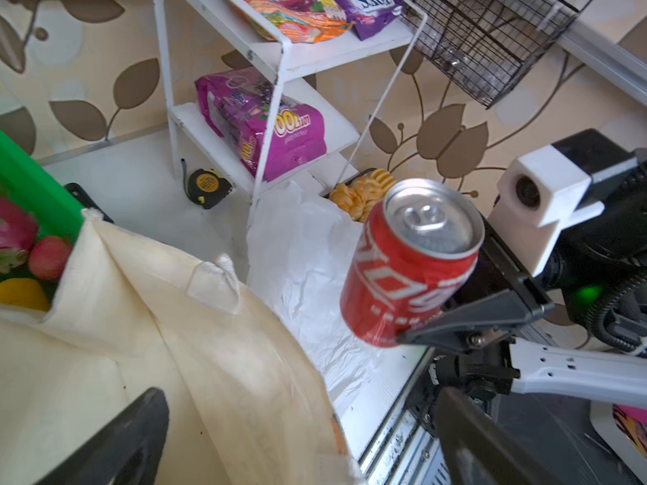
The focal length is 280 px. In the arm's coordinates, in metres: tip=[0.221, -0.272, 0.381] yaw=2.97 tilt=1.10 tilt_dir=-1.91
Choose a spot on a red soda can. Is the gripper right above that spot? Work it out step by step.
Red soda can: at (409, 264)
Going straight down, the gripper lands at: (220, 443)
Offset right in the picture: about 0.061 m
Offset up in the picture: about 0.063 m
Picture right, in the arm's axes = (cos(yaw), sin(yaw)) = (cos(2.97), sin(2.97)) = (-0.985, 0.171)
Picture up, in the arm's axes = (-sin(yaw), cos(yaw)) = (-0.171, -0.985)
Move = offset right * picture right + offset up * picture up = 0.061 * (-0.985, 0.171) + 0.063 * (-0.171, -0.985) = (-0.071, -0.052) m
Target = tip + move = (0.221, -0.272) + (-0.071, -0.052) = (0.150, -0.324) m
Length of the move = sqrt((-0.071)^2 + (-0.052)^2) = 0.088 m
Lined up (within 0.02 m)? 0.088 >= 0.02, so no
